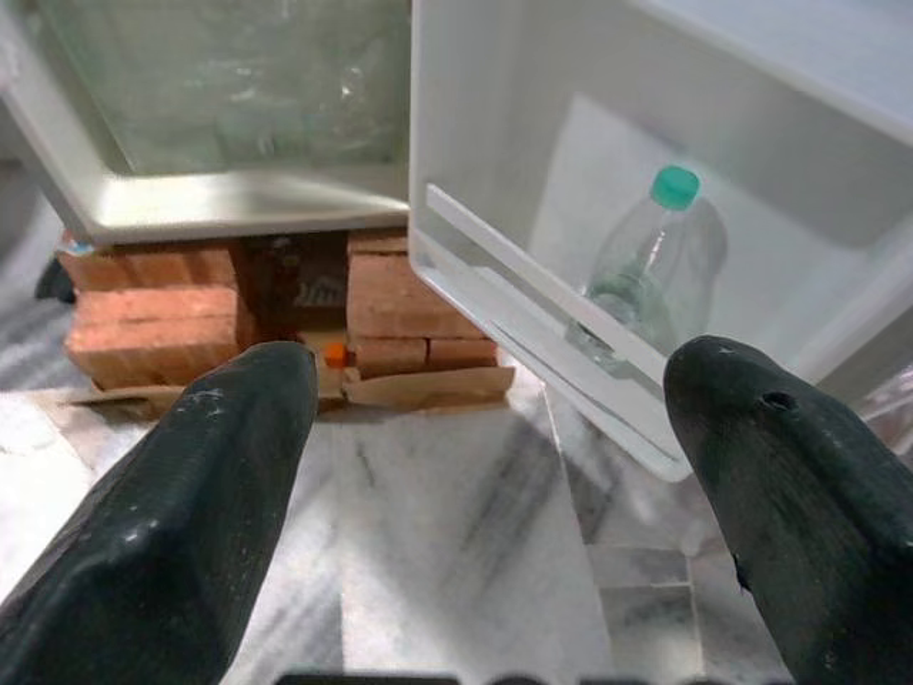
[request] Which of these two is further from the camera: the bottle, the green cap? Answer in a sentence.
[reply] Looking at the bottle and the green cap, the one further back is the bottle.
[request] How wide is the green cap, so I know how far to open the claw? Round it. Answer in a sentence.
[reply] A gripper closing on the green cap needs an opening of about 3 centimeters.
